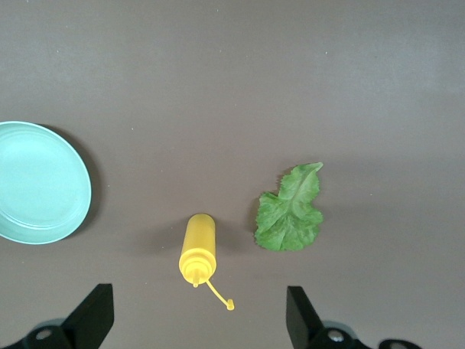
Projected onto the approach axis, the distance from the fingertips to the leaf comes to 34cm.
Centering the claw on the mint green plate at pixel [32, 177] means moving it 29cm left and 3cm up.
The lateral shift required before the jaws line up with the leaf is 13cm right.
Lining my fingers up with the yellow squeeze bottle takes a sideways move of 2cm left.
